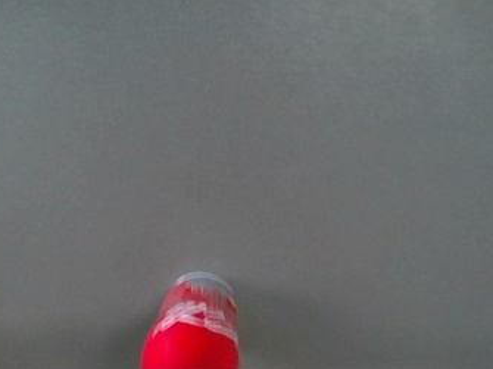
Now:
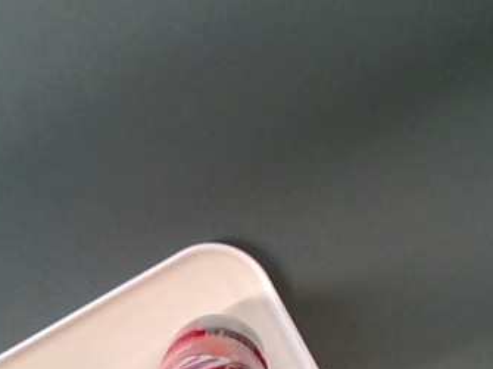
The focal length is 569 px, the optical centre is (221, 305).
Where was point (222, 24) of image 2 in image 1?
out of view
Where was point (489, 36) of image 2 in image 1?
out of view
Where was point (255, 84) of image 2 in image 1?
out of view
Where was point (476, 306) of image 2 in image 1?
out of view
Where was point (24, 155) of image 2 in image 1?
out of view
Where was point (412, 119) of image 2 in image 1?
out of view
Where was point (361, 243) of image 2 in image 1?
out of view
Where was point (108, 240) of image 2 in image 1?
out of view
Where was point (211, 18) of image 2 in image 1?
out of view
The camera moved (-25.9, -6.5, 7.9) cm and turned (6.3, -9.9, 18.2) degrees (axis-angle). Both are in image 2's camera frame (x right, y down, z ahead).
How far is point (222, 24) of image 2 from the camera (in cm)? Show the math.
In image 1: out of view, so can't triangulate
Depth by eye ≈ 30.2 cm
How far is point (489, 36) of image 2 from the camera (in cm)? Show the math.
In image 1: out of view, so can't triangulate
Depth by eye ≈ 29.1 cm
